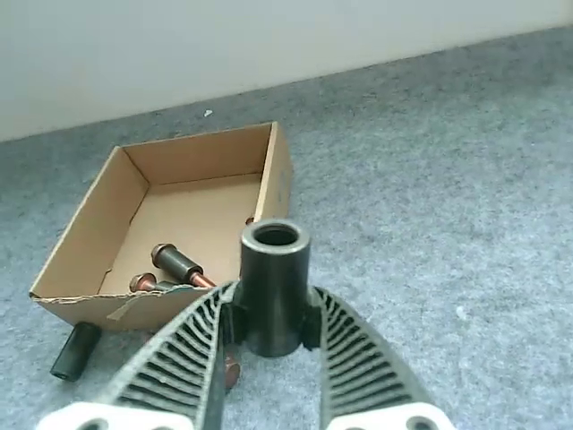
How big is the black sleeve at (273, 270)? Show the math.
Physical size ≈ 3.9 cm
Edge pixels: (263, 355), (280, 219)
Size in pixels = √((280 − 263)² + (355 − 219)²) = 137 px
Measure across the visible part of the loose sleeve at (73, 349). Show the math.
Physical size ≈ 1.8 cm
Edge pixels: (64, 345), (88, 357)
Size in pixels = √((88 − 64)² + (357 − 345)²) = 27 px
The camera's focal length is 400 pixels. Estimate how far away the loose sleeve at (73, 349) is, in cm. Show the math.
Distance from the camera = focal length × physical size / size in pixels = 400 × 1.8 / 27 = 26.7 cm
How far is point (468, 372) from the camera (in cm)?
21.4
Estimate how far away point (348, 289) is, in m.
0.264
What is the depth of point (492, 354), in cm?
21.7
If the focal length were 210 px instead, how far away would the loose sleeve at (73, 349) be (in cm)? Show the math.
Distance from the camera = focal length × physical size / size in pixels = 210 × 1.8 / 27 = 14.0 cm
